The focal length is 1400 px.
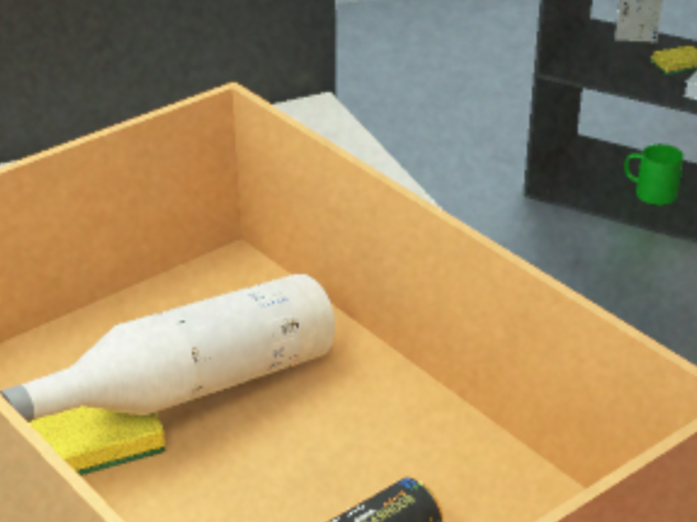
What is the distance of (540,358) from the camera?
1.10 metres

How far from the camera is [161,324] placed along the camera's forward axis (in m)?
1.12

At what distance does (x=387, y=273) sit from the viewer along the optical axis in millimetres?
1227

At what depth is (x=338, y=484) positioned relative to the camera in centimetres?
111.7

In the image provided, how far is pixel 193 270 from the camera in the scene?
1368 mm

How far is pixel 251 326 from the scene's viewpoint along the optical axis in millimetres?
1160

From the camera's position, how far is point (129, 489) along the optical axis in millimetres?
1114

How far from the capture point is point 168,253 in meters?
1.36

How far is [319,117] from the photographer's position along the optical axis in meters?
1.63
